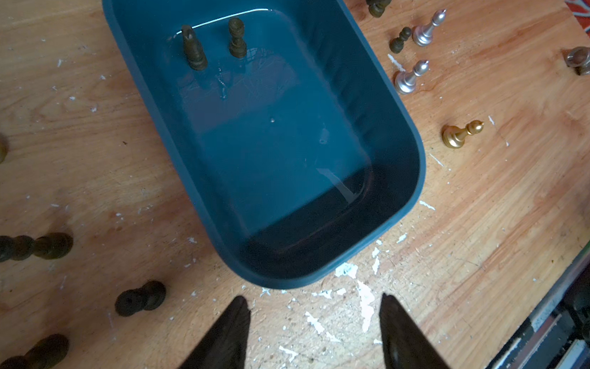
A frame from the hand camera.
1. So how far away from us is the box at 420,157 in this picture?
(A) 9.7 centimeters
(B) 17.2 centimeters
(B) 17.2 centimeters
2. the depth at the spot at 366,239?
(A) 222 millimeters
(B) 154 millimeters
(B) 154 millimeters
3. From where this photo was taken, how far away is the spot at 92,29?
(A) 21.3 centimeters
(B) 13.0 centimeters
(A) 21.3 centimeters
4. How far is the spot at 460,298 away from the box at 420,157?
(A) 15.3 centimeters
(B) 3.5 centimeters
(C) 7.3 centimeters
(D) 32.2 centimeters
(A) 15.3 centimeters
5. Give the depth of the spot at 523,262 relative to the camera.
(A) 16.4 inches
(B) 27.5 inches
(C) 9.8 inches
(C) 9.8 inches
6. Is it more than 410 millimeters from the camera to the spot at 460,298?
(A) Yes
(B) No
(B) No
